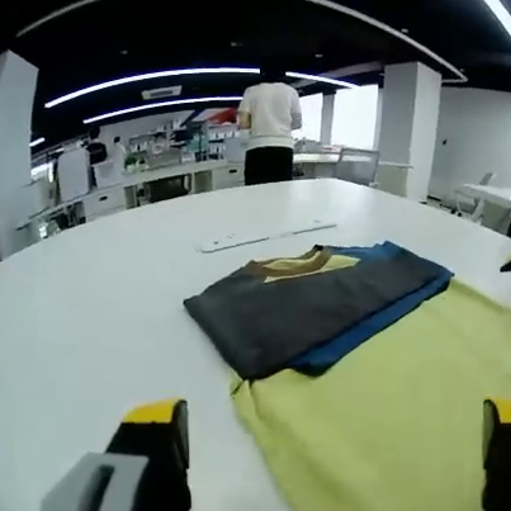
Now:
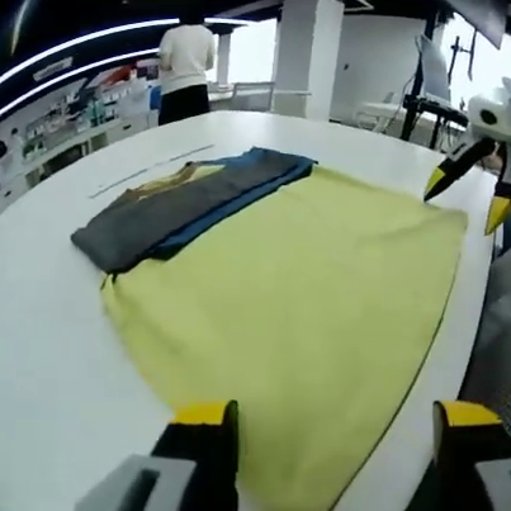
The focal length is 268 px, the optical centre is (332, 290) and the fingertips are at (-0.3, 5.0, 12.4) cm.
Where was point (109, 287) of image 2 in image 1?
[246, 396]
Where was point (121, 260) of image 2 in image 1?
[257, 364]
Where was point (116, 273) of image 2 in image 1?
[252, 379]
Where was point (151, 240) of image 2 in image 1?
[293, 348]
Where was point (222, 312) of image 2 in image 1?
[381, 455]
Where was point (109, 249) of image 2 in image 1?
[241, 342]
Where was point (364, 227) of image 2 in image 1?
[504, 363]
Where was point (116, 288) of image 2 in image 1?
[255, 401]
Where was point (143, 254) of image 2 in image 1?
[285, 363]
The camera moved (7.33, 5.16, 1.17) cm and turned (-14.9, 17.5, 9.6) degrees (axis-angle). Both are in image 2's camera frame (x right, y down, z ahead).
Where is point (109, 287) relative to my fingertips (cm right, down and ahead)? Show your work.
In image 1: (246, 396)
Lens distortion: too large to triangulate
Depth by eye ≈ 16.6 cm
Right of the camera ≈ -18.7 cm
Down from the camera ≈ -0.3 cm
Offset = (right, down, depth) - fingertips = (-18.7, -0.3, 16.6) - (-0.3, 5.0, 12.4) = (-18.4, -5.3, 4.2) cm
Would closing now pinch that exact spot? no
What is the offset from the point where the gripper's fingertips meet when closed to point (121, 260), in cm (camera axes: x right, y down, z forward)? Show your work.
In image 1: (257, 364)
Lens distortion: too large to triangulate
Depth by eye ≈ 19.0 cm
Right of the camera ≈ -19.7 cm
Down from the camera ≈ -2.8 cm
Offset = (right, down, depth) - fingertips = (-19.7, -2.8, 19.0) - (-0.3, 5.0, 12.4) = (-19.4, -7.8, 6.6) cm
Would closing now pinch that exact spot? no
